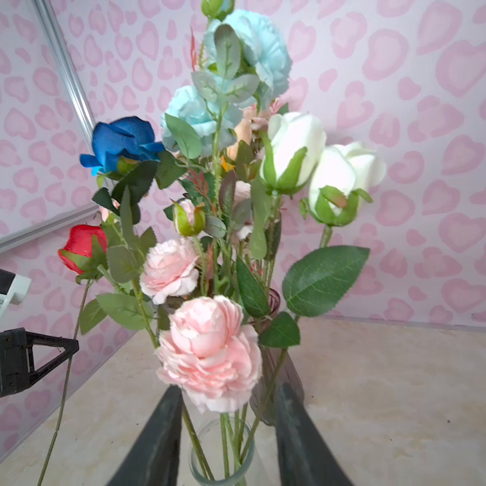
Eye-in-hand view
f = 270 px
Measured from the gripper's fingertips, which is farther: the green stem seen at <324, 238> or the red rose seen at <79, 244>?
the red rose

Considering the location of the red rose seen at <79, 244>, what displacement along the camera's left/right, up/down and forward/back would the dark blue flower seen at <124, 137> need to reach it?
3.5 inches to the left, 3.4 inches down and 3.6 inches forward

